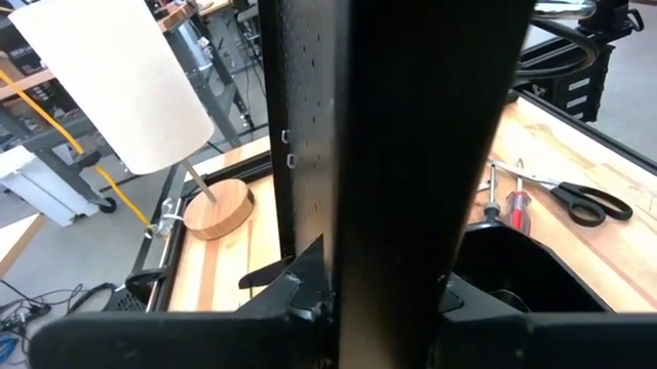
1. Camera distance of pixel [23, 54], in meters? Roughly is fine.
2.1 m
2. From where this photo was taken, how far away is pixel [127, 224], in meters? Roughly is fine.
2.6 m
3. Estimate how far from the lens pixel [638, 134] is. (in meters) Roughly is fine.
1.4 m
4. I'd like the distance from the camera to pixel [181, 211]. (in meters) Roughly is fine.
0.7 m
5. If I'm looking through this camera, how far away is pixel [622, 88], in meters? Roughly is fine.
1.7 m
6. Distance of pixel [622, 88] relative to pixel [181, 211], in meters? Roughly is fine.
2.1 m
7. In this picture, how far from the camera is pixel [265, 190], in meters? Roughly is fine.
0.7 m
